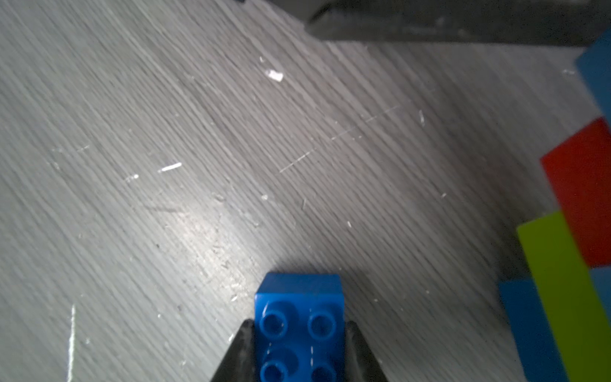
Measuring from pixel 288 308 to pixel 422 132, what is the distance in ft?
0.255

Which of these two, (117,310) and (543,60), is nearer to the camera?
(543,60)

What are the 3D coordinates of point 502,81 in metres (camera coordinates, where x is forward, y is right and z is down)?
(0.093, 0.075, -0.039)

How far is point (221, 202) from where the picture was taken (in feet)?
0.344

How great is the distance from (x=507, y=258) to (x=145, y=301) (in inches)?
5.91

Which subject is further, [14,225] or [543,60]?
[14,225]

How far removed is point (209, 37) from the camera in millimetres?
102

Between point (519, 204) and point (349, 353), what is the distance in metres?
0.082

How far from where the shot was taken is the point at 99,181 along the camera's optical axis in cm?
10.9

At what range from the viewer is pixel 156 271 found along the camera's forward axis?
109 millimetres

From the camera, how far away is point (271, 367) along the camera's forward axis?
8.2 cm

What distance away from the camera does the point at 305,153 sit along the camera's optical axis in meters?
0.101

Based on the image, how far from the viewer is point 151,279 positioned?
110 millimetres

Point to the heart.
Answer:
(606, 195)

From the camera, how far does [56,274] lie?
0.373 ft

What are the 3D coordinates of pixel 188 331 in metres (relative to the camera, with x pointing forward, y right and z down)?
(0.109, -0.050, 0.056)

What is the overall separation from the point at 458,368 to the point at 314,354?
0.210ft

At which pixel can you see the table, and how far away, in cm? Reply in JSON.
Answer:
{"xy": [157, 118], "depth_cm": 10.5}
